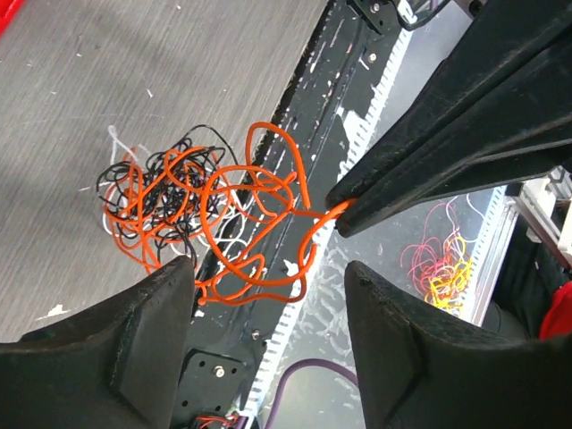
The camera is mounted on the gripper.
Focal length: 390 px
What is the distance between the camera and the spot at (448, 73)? about 95 millimetres
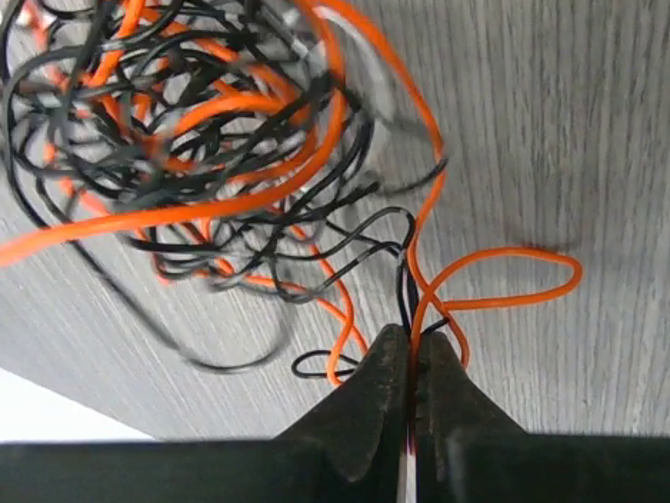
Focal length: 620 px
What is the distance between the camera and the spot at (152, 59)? about 127 millimetres
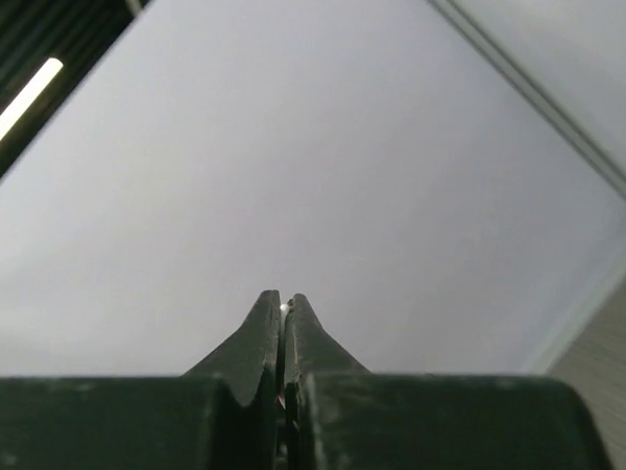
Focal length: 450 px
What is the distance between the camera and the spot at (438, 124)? about 847 millimetres
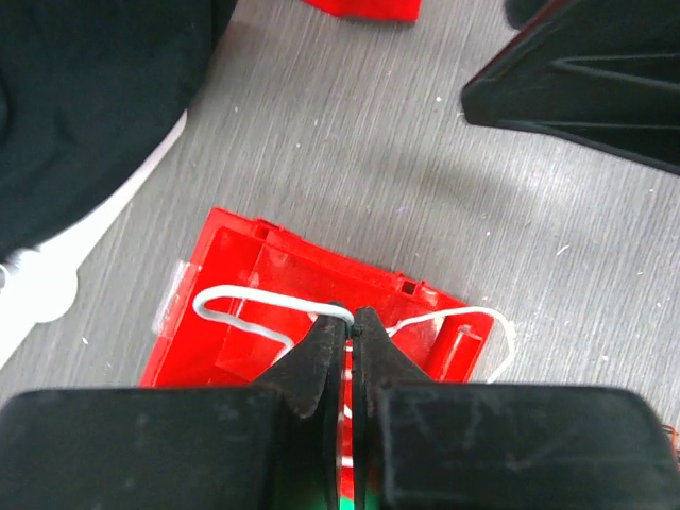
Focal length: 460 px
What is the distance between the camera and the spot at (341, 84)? about 343 millimetres
